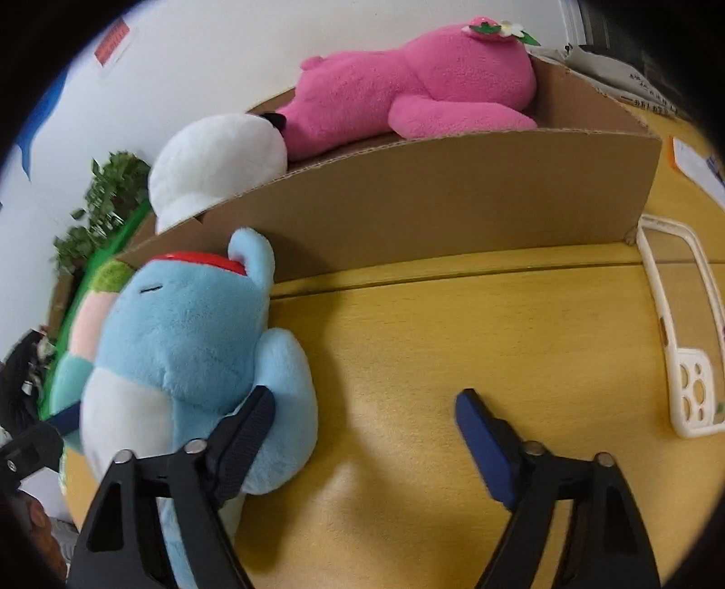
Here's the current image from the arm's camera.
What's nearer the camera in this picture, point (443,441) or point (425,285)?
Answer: That's point (443,441).
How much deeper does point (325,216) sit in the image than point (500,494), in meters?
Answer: 0.086 meters, approximately.
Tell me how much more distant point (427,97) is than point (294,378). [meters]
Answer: Close to 0.073 meters.
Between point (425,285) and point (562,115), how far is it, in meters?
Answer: About 0.211 meters, straight-line.
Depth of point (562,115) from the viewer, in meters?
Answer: Close to 0.153 meters.
